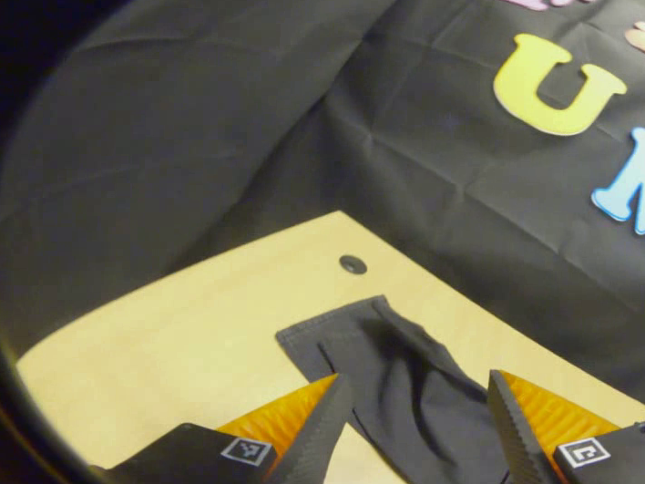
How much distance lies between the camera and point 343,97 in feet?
3.19

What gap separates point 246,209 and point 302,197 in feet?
1.00

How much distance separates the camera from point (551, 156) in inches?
21.29

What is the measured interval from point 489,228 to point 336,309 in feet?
1.68

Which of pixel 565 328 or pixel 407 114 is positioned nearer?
pixel 565 328

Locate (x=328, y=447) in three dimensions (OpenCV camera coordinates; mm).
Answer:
(-6, 93, 92)

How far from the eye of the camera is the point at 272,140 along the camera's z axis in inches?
42.69

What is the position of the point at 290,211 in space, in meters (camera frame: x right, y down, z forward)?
(-0.146, -0.147, 1.271)

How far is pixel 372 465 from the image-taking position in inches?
9.51

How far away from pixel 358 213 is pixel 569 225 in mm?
678

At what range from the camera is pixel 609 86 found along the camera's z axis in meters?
0.37

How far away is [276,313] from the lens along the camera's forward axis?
16.95 inches

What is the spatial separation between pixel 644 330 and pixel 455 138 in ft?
2.84

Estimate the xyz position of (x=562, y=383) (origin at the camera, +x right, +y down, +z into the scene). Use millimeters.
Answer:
(489, 359, 397)

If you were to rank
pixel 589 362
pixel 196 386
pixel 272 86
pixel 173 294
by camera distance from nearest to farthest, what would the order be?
pixel 196 386, pixel 173 294, pixel 589 362, pixel 272 86

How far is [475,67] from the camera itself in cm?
62.6

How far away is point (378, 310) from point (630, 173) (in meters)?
0.73

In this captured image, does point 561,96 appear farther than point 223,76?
No

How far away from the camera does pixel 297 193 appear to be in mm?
1221

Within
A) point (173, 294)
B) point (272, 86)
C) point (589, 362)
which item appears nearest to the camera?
point (173, 294)

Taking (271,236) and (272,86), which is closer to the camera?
(271,236)

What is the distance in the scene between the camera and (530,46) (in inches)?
19.28

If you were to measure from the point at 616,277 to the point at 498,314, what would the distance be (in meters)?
0.37
